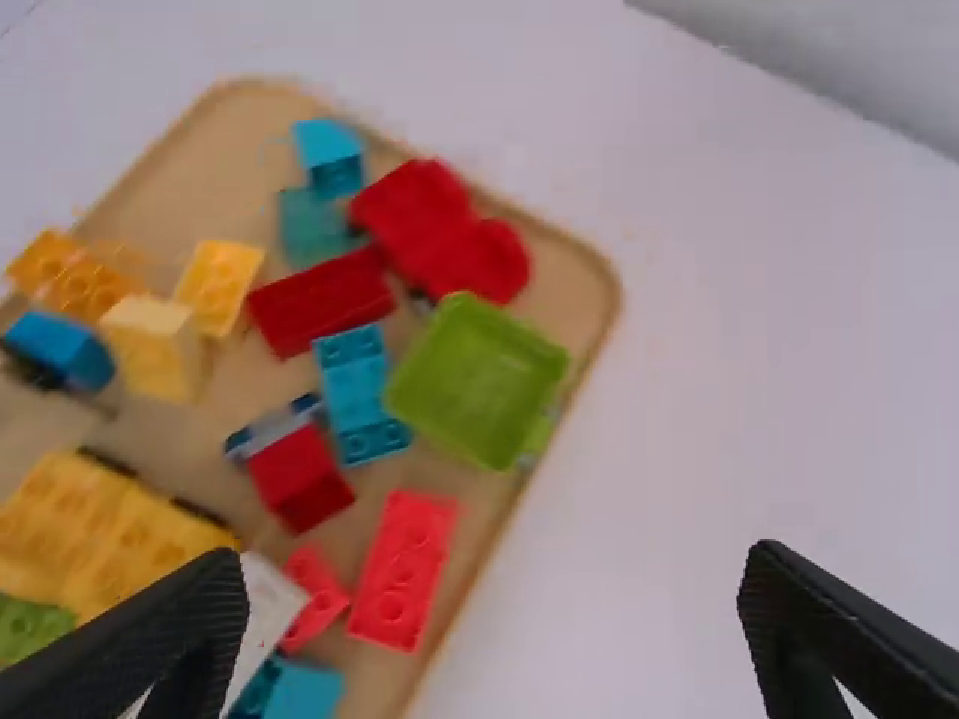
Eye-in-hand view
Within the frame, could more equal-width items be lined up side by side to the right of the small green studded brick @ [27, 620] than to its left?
yes
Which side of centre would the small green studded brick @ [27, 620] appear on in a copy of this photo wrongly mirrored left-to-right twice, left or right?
left
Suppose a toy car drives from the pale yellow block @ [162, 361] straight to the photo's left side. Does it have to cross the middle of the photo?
no
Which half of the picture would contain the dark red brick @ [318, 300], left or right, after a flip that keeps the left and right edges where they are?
left
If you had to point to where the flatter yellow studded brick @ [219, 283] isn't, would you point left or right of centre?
right
